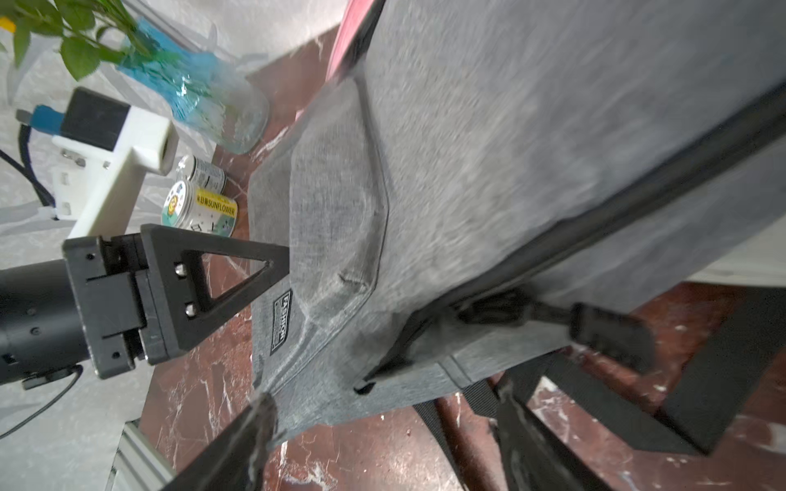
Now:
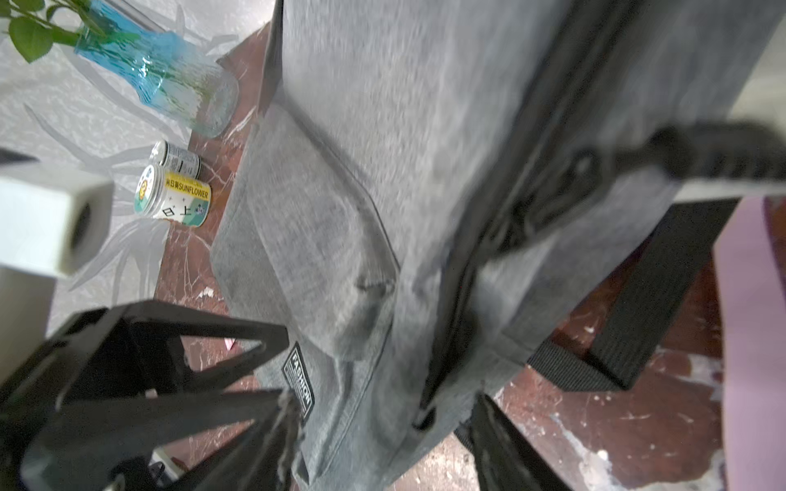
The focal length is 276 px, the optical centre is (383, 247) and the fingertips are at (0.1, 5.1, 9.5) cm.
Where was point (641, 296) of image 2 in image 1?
[720, 359]
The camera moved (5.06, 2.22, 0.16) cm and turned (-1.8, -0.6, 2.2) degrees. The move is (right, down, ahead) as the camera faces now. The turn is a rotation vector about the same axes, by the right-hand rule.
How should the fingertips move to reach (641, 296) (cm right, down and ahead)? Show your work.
Match in image 1: (720, 359)
Lens distortion: small
Without the rotation = (720, 359) rotated by (1.8, 0.6, -2.2) degrees = (727, 337)
Disparity in x = 727 − 641 = 86 px
Pixels from centre = 727 − 383 = 344 px
Depth = (focal length × move right − pixels from centre × move ahead) / disparity = (276 × 5.06 − 344 × 0.16) / 86 = (1396.56 − 55.04) / 86 = 1341.52 / 86 = 15.6 cm
Right of the camera ≈ 14.6 cm
Down from the camera ≈ 2.6 cm
Offset = (right, down, depth) − fingertips = (14.6, 2.6, 15.6) − (0.1, 5.1, 9.5) = (14.5, -2.5, 6.1) cm
Between the fingers? no
